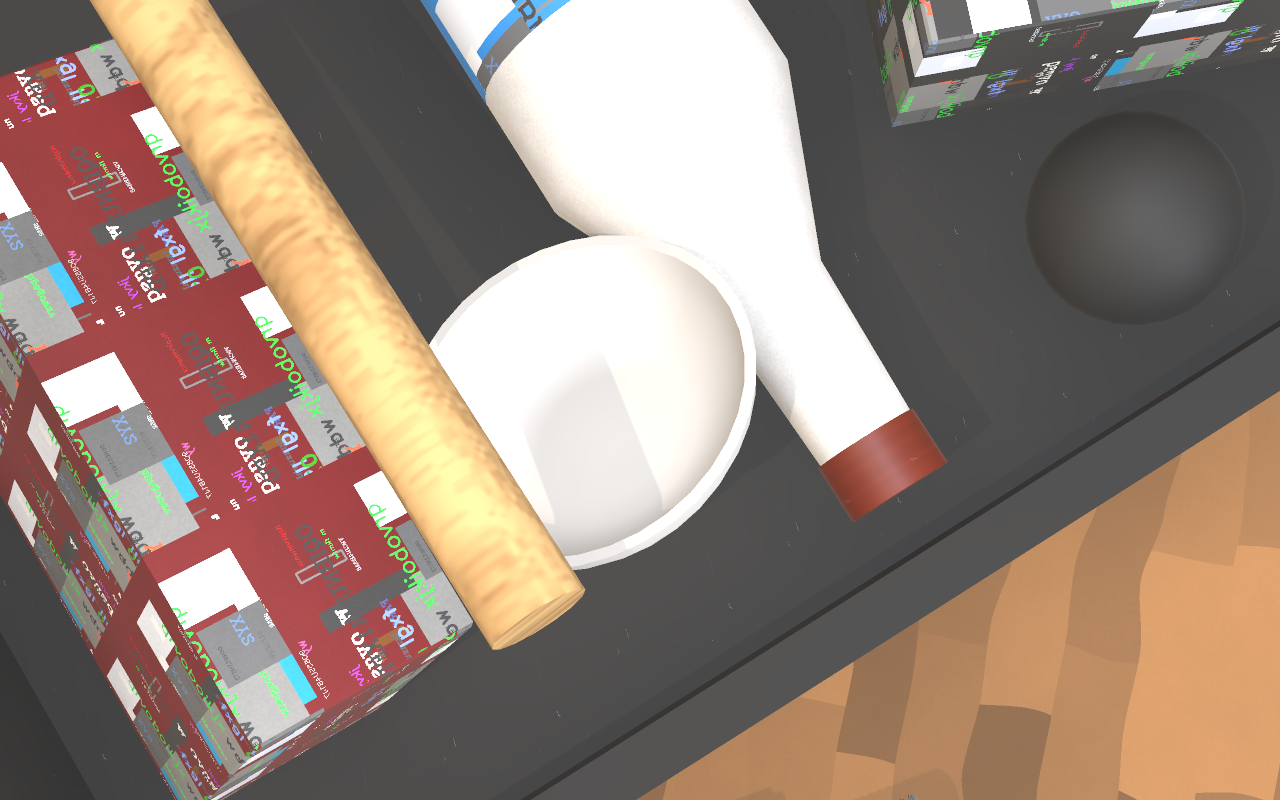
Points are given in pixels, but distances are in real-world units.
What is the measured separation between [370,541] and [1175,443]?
20.1 centimetres

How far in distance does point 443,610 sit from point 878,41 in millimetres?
219

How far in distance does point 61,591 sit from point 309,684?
0.350 ft

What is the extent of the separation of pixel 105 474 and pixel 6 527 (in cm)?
12.2

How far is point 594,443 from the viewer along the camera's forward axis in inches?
19.59

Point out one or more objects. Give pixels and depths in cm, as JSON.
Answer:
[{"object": "bottle", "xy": [702, 183], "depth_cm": 48.4}]

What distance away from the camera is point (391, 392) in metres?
0.43

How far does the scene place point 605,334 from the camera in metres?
0.51

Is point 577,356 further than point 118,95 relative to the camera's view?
Yes

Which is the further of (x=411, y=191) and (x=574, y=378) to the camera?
(x=411, y=191)

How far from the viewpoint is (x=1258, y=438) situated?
544 mm

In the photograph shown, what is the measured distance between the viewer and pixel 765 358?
0.50m

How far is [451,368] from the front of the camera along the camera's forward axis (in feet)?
1.65

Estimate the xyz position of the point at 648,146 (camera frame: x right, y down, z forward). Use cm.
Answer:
(0.2, -6.5, 48.1)

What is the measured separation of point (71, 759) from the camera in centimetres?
52.6

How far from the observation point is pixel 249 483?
444mm

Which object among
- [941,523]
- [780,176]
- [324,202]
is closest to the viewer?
[324,202]

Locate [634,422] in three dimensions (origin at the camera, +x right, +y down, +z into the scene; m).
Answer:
(-0.001, 0.006, 0.496)
